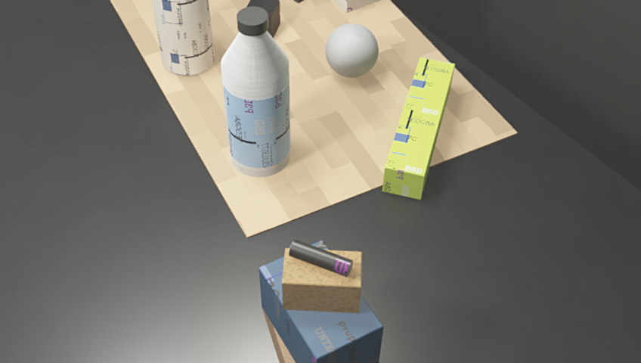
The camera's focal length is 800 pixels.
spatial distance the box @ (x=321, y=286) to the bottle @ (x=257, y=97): 25 cm
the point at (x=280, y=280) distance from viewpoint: 68 cm
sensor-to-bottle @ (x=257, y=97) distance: 80 cm
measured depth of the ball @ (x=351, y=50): 95 cm
